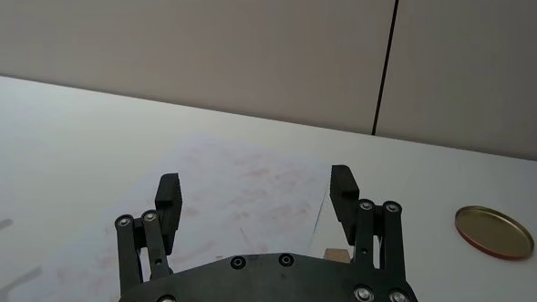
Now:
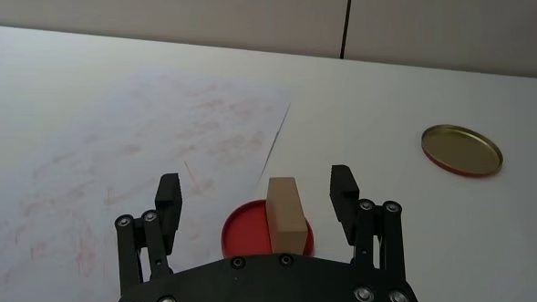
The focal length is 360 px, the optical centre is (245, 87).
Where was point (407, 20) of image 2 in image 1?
[436, 104]
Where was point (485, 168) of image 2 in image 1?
[517, 251]
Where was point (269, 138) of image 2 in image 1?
[313, 209]
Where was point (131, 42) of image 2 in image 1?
[181, 108]
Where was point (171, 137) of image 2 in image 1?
[225, 202]
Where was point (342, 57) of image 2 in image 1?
[374, 133]
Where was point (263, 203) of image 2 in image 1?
hidden
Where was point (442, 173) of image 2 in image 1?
[477, 254]
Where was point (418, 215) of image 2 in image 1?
[457, 293]
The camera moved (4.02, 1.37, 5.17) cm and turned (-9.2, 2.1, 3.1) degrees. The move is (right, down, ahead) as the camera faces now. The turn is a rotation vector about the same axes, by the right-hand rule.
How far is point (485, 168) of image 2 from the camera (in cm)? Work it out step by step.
Same point in image 1: (517, 251)
Lens distortion: small
With the camera's turn undone = (517, 251) rotated by (9.2, -2.1, -3.1) degrees = (490, 169)
Parallax in x = 490 - 485 = 5 px, too small to triangulate
Estimated depth ≈ 30.6 cm
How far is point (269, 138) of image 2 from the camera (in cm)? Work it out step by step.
Same point in image 1: (313, 209)
Lens distortion: small
With the camera's turn undone = (313, 209) rotated by (9.2, -2.1, -3.1) degrees = (302, 144)
Parallax in x = 302 - 269 = 33 px
Pixels from centre = 302 - 245 = 57 px
Depth = (focal length · move right - pixels from centre · move ahead) / parallax = (360 · 4.02 - 57 · 5.17) / 33 = (1447.2 - 294.69) / 33 = 1152.51 / 33 = 34.9 cm
